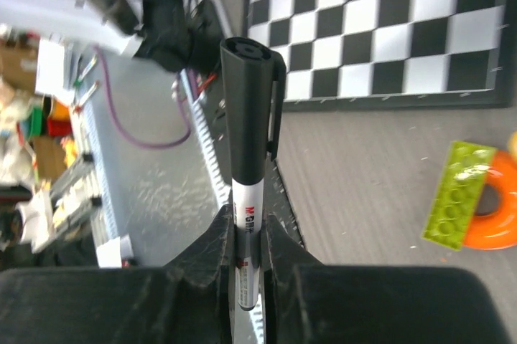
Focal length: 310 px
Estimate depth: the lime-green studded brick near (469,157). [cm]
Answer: Approx. 27.2 centimetres.
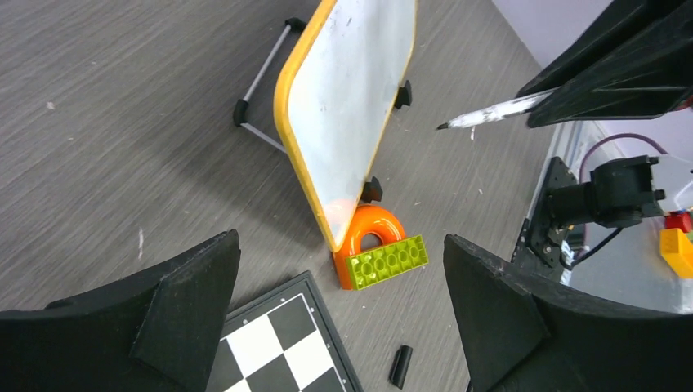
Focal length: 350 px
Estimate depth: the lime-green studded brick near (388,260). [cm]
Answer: Approx. 36.2 centimetres.
